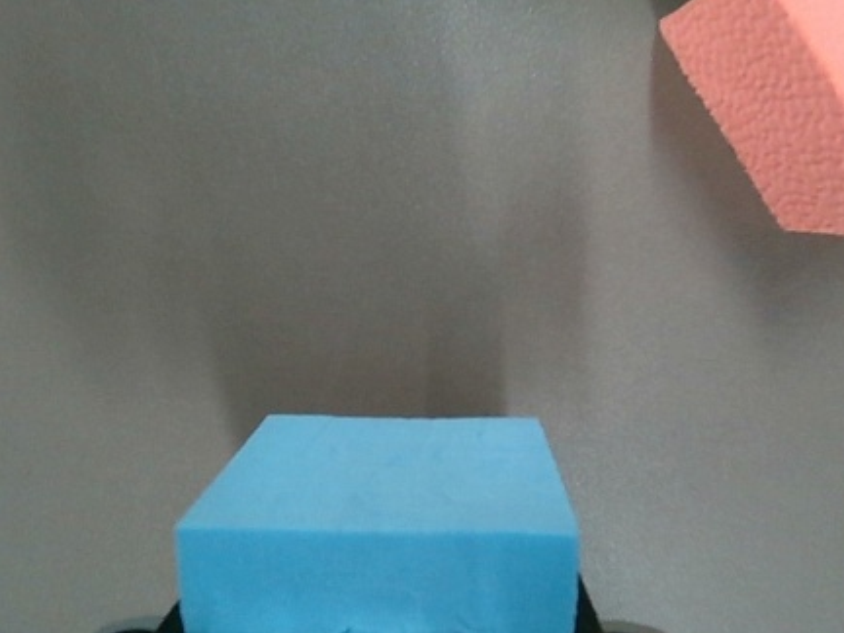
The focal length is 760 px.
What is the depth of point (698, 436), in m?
0.199
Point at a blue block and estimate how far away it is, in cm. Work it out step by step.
Pixel: (381, 565)
Edges: (182, 597), (575, 597)
Apparent size = 575 − 182 = 393 px
Physical size ≈ 5.6 cm
Depth = focal length × physical size ÷ apparent size = 760 × 5.6 ÷ 393 = 10.8 cm
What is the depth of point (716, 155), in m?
0.189
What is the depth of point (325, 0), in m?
0.183
